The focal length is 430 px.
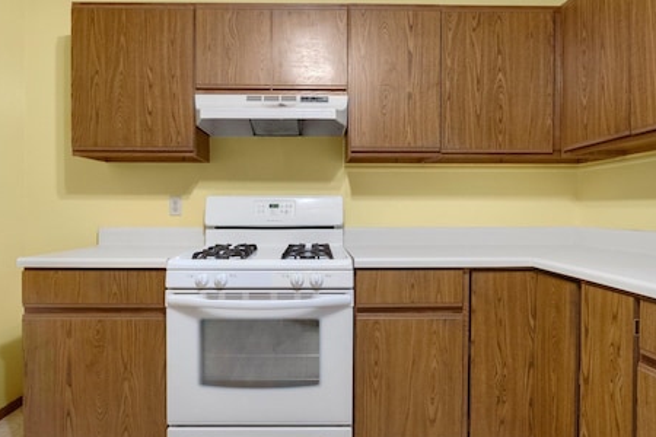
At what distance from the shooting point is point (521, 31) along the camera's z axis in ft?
6.82

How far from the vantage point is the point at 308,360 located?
1776mm

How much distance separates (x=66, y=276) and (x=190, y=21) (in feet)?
4.23

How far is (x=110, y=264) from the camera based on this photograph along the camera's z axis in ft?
5.73

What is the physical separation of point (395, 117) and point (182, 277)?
1.23 metres

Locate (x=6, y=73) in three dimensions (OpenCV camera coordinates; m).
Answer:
(-1.72, -0.77, 2.24)

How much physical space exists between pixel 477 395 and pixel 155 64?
6.88ft

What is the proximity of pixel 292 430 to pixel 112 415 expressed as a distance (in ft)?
2.49

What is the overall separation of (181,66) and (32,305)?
1.24 m

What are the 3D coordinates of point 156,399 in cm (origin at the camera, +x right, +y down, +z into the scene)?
(-72, 76, 177)

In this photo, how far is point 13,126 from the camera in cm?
229

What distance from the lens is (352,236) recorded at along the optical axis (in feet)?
7.84

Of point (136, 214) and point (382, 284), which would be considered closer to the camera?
point (382, 284)

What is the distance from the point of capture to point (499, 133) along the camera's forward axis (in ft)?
6.93

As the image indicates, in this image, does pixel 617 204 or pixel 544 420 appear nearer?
pixel 544 420

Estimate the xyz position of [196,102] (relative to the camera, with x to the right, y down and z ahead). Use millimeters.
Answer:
(-633, -554, 2023)

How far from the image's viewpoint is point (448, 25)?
2.07 meters

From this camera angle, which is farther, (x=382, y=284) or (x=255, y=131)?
(x=255, y=131)

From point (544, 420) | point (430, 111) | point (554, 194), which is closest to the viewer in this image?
point (544, 420)

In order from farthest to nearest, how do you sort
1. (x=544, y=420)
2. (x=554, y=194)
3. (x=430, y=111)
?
(x=554, y=194)
(x=430, y=111)
(x=544, y=420)

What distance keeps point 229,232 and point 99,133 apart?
0.79 meters

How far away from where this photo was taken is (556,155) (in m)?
2.13

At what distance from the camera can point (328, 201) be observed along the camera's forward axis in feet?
7.65
